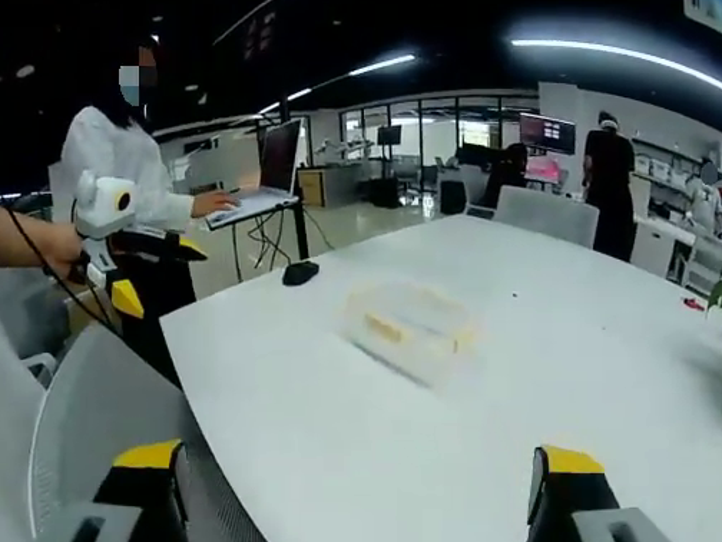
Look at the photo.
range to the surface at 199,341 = 18.4 inches.
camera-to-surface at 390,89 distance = 211.1 inches.
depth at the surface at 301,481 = 9.5 inches.
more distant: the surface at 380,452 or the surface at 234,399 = The surface at 234,399.
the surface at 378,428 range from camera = 12.0 inches.
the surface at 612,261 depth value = 30.1 inches.
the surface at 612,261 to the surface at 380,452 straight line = 39.3 inches.
